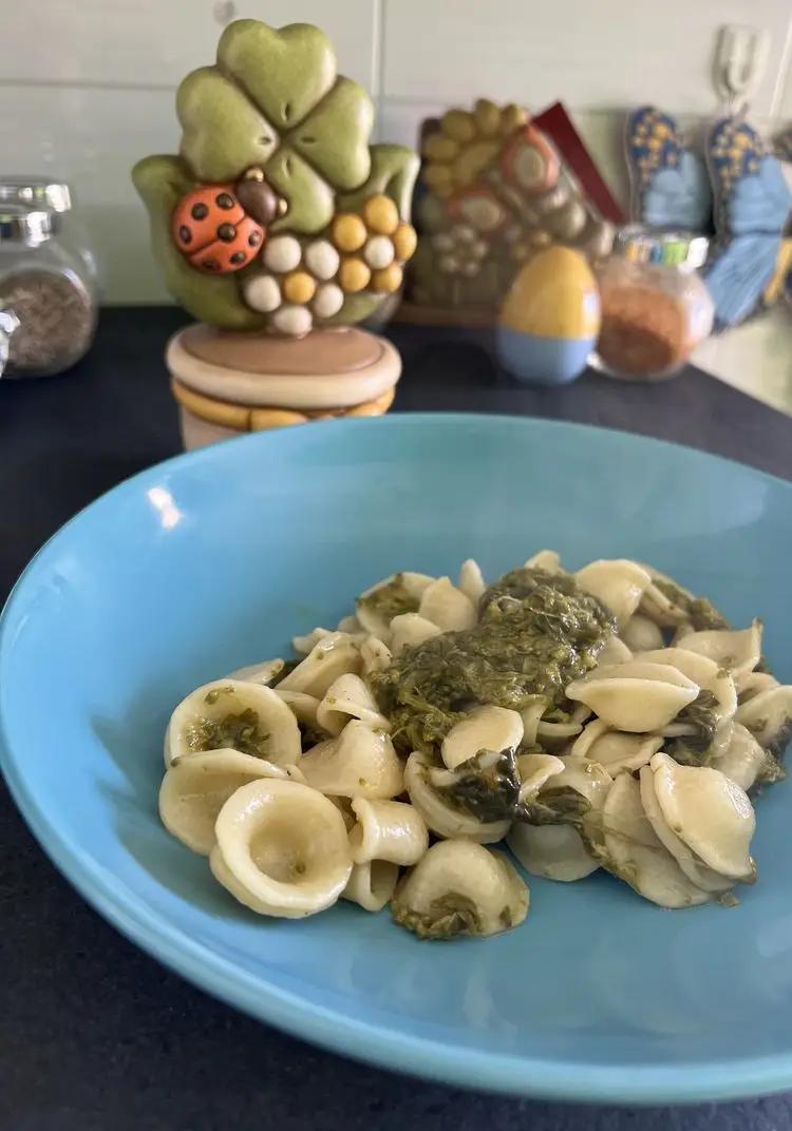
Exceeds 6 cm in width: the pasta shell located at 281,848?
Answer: No
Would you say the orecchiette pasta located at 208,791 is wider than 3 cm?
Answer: No
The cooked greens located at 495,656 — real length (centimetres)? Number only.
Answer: 4.1
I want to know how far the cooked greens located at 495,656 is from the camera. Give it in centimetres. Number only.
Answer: 25.7
